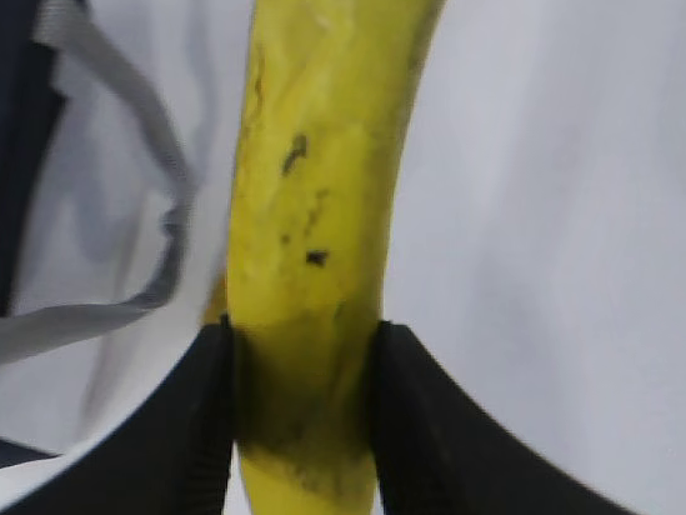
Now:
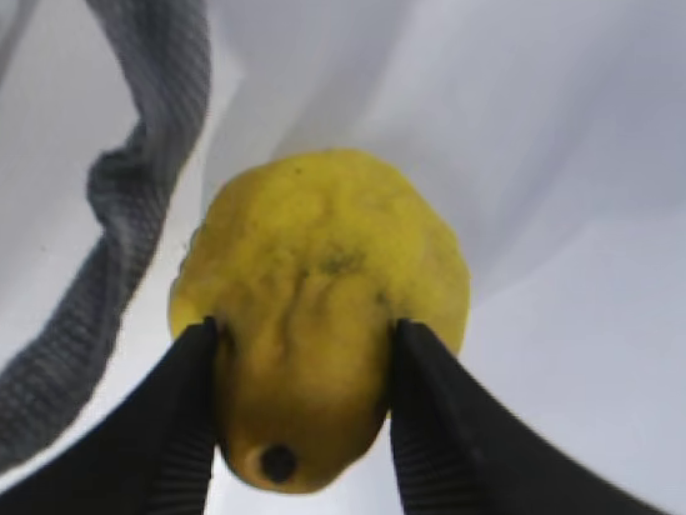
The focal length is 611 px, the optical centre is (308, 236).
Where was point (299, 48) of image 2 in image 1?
[213, 215]
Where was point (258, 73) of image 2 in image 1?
[196, 228]
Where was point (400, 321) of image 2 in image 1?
on the gripper
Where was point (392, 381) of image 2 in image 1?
on the gripper
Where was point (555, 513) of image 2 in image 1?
on the gripper
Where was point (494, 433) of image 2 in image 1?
on the gripper
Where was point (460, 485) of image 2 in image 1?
on the gripper
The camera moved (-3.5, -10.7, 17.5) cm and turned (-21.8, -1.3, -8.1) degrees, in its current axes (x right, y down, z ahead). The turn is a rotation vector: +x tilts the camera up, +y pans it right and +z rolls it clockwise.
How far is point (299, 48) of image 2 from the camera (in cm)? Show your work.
Same point in image 1: (213, 215)
Lens distortion: small
Corrected for the turn = (213, 215) rotated by (21.8, 1.3, 8.1) degrees = (241, -46)
Disparity in y = -46 - 48 = -94 px
Pixels from centre = -46 - 236 = -282 px
Depth = (focal length * move down - pixels from centre * move ahead) / disparity = (611 * (-10.7) - (-282) * 17.5) / (-94) = (-6537.7 - (-4935)) / (-94) = -1602.7 / (-94) = 17.1 cm
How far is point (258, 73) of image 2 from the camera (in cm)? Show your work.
Same point in image 1: (196, 228)
Lens distortion: small
Corrected for the turn = (196, 228) rotated by (21.8, 1.3, 8.1) degrees = (221, -33)
Disparity in y = -33 - 73 = -106 px
Pixels from centre = -33 - 236 = -269 px
Depth = (focal length * move down - pixels from centre * move ahead) / disparity = (611 * (-10.7) - (-269) * 17.5) / (-106) = (-6537.7 - (-4707.5)) / (-106) = -1830.2 / (-106) = 17.3 cm
